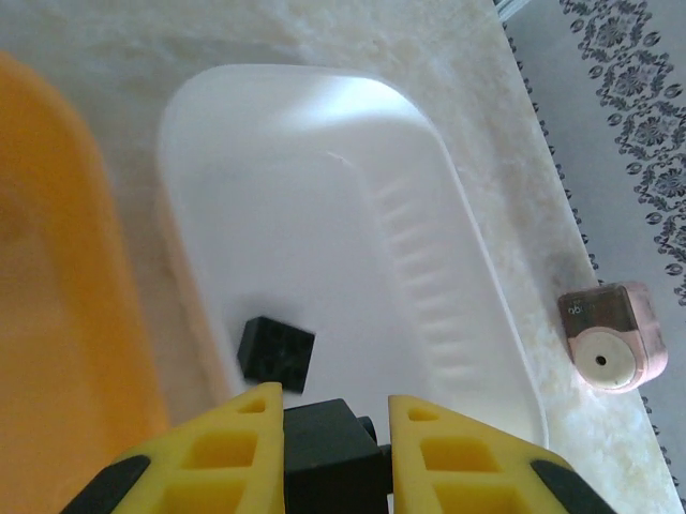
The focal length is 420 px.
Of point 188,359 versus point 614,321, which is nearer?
point 188,359

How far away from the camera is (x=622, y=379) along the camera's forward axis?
340mm

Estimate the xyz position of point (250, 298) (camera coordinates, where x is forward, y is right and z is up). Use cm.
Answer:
(22.3, -4.5, -2.0)

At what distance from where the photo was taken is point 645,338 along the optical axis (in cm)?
34.2

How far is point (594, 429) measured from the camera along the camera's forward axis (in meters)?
0.368

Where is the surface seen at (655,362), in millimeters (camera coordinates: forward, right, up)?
(346, 265, -85)

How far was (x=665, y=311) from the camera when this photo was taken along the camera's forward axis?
46.1 centimetres

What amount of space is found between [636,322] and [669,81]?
26.8 centimetres

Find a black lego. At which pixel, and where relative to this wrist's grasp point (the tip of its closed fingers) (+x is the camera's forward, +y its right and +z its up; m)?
(324, 448), offset (-0.024, -0.003, 0.003)

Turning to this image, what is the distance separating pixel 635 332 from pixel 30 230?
411mm

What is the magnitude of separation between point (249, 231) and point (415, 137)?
0.111m

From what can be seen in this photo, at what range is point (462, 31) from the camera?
42.4cm

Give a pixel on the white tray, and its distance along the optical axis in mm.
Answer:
[440, 311], 266 mm

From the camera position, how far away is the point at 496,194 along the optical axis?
37.9cm

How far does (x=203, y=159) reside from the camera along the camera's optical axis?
22.2 centimetres

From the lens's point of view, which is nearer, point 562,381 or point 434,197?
point 434,197

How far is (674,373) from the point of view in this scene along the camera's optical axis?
0.463 m

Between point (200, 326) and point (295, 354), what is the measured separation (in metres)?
0.072

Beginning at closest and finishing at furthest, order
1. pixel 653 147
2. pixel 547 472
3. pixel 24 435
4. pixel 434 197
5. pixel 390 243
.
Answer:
pixel 547 472 < pixel 24 435 < pixel 434 197 < pixel 390 243 < pixel 653 147
